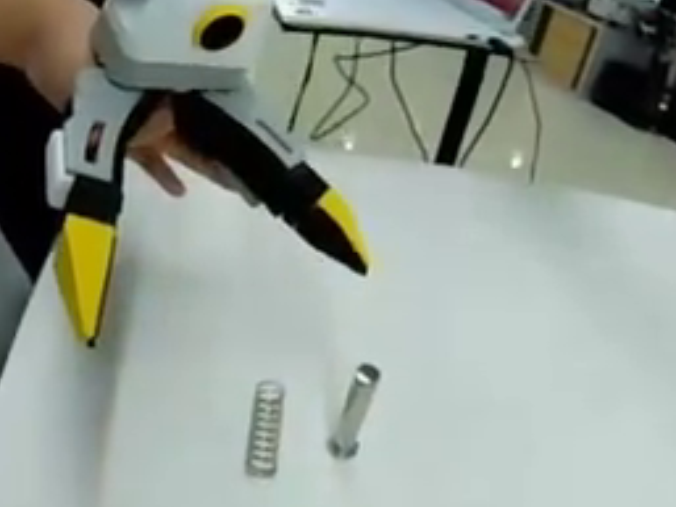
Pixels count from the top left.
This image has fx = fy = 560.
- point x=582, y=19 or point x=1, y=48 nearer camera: point x=1, y=48
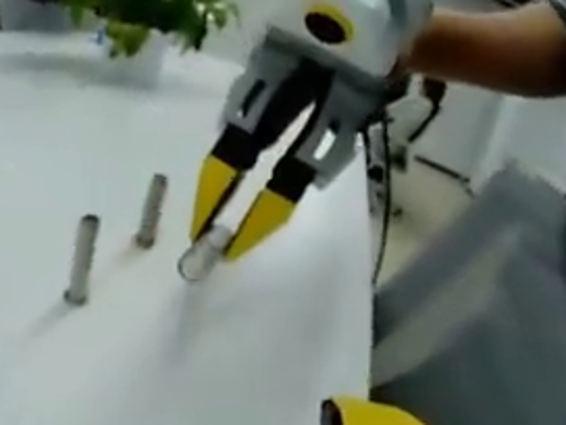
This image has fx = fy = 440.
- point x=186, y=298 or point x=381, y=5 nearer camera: point x=381, y=5
